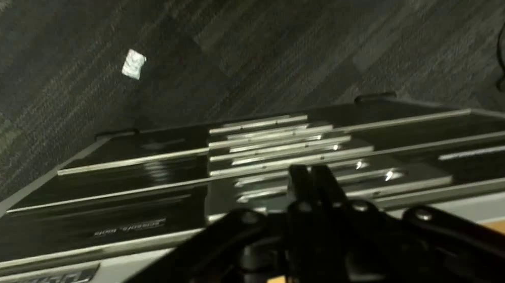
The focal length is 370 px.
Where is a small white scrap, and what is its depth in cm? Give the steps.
Location: (133, 64)
Edges: (129, 76), (138, 52)
Span in pixels = sqrt((138 - 129)^2 + (76 - 52)^2) = 26 px
Physical span ≈ 6.7 cm
Depth = focal length * physical span / span in pixels = 370 * 6.7 / 26 = 95.3 cm
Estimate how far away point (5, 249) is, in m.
0.302
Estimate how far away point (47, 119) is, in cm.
99.2
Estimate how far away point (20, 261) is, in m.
0.279
